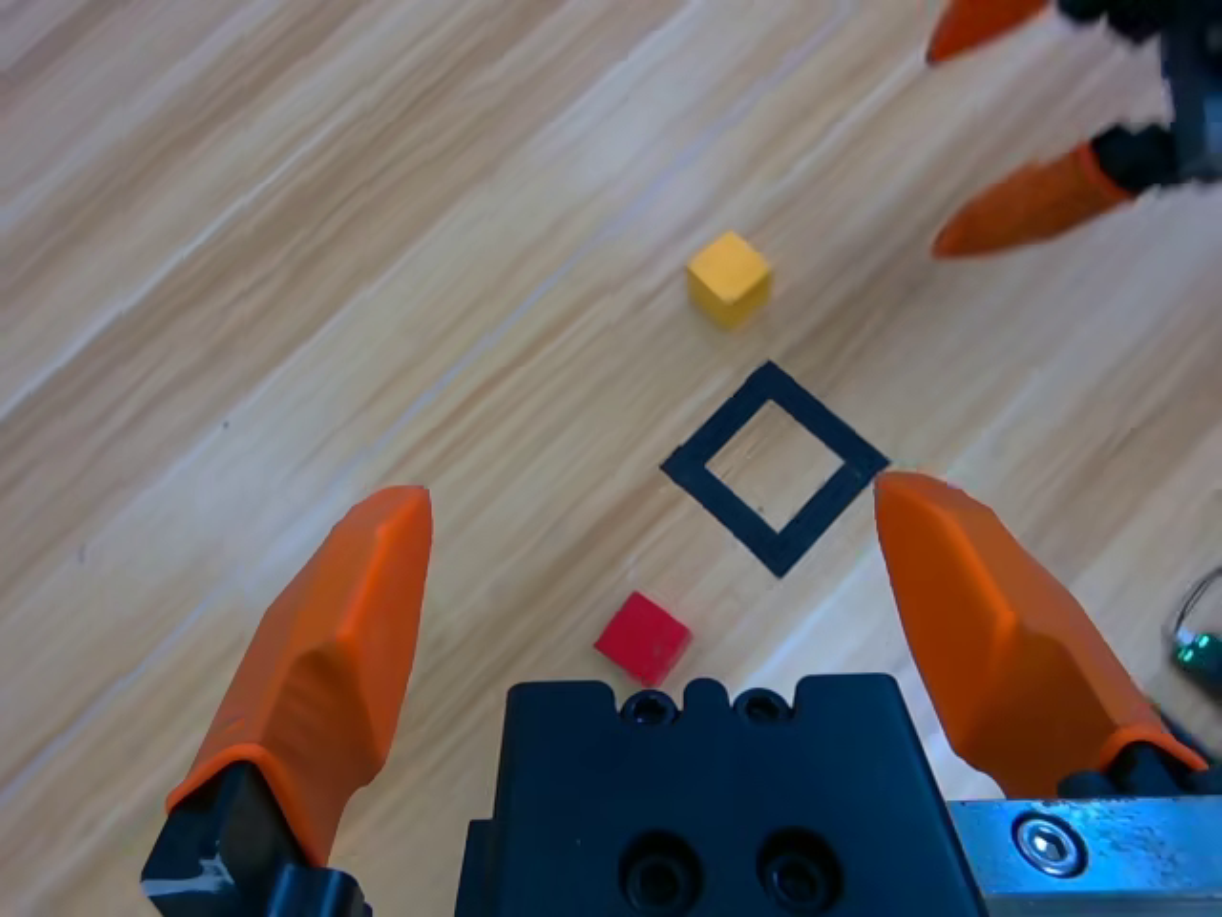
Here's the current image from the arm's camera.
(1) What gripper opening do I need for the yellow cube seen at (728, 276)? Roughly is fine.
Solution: 5 centimetres
